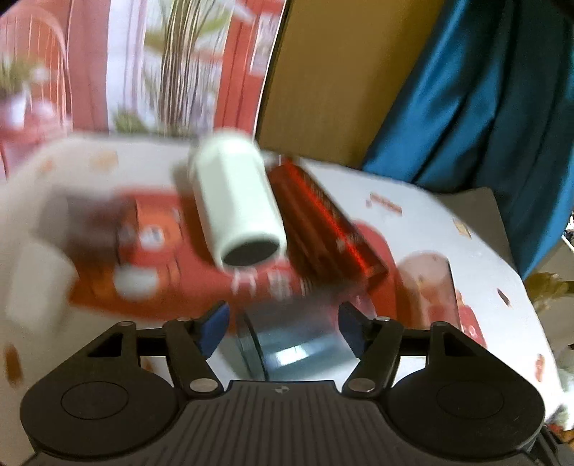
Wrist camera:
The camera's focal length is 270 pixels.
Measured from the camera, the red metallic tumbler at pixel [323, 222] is 267 millimeters away.
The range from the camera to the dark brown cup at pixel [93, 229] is 184 millimeters.
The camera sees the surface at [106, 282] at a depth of 211 millimeters.
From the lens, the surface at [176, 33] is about 407 millimeters away.
